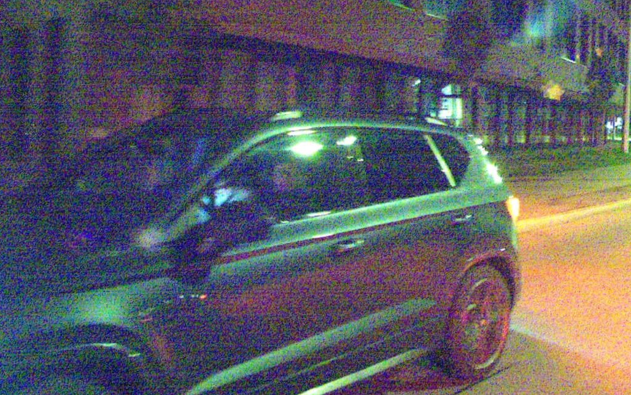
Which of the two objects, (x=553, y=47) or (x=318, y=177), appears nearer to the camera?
(x=318, y=177)

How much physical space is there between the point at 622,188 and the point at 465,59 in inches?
214

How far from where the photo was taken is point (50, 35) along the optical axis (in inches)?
606

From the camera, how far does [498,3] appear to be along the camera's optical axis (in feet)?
77.1

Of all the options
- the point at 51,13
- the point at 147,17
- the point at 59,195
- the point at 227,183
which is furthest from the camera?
the point at 51,13

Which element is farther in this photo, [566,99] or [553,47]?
[566,99]

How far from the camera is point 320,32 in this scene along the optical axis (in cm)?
1605

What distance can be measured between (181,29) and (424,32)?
11.3 m

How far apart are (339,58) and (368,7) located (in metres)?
2.39

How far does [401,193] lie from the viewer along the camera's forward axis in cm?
417

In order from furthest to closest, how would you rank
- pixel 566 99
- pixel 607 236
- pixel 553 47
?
pixel 566 99
pixel 553 47
pixel 607 236

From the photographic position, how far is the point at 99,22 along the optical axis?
1356 centimetres

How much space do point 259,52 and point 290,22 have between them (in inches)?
85.2

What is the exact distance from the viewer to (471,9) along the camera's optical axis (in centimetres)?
1653

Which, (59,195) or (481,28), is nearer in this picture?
(59,195)

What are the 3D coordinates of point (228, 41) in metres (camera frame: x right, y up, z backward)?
(-2.38, 4.08, -16.23)

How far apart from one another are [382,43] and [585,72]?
18.9 meters

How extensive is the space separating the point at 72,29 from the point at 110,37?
3.20 ft

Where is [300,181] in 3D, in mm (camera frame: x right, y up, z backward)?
(-85, 89, -3423)

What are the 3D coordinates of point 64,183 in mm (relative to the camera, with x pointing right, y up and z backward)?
(-1446, 80, -3475)

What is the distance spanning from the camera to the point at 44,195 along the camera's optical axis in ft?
11.0

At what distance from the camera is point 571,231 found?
918 centimetres

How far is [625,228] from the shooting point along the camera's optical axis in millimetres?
9362
